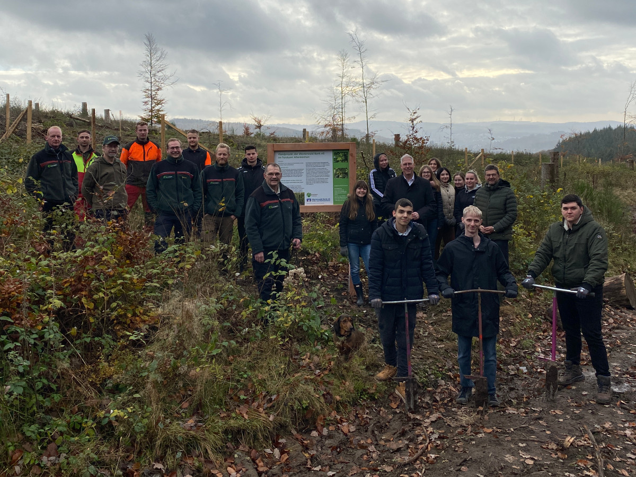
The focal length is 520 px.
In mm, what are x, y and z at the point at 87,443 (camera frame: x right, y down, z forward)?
(-1960, 1748, 4426)

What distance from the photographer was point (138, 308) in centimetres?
567

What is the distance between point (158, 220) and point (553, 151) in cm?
1139

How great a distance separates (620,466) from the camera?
14.6ft

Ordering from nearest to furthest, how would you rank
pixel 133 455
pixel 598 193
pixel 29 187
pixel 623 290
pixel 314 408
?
pixel 133 455
pixel 314 408
pixel 29 187
pixel 623 290
pixel 598 193

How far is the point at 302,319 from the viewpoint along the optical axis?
6480 mm

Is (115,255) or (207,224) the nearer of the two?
(115,255)

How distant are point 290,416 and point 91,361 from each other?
2098 millimetres

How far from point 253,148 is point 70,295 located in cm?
357

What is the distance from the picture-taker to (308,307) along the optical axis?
6.86 meters

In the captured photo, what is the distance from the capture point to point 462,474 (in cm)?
441

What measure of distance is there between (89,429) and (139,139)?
5195 millimetres

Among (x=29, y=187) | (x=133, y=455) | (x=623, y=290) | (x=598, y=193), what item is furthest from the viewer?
(x=598, y=193)

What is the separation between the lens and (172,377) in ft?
17.3

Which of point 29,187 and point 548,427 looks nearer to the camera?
point 548,427

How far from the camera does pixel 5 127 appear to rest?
18219mm

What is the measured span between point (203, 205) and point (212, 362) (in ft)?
9.59

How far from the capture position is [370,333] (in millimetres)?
7273

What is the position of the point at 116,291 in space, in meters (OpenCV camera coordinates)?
(-2.15, 0.56, 5.55)

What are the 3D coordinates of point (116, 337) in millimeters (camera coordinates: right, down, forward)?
(-2186, 1077, 5637)

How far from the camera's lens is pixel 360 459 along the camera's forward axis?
16.2 ft

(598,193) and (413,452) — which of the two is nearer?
(413,452)

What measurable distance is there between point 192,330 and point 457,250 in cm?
302
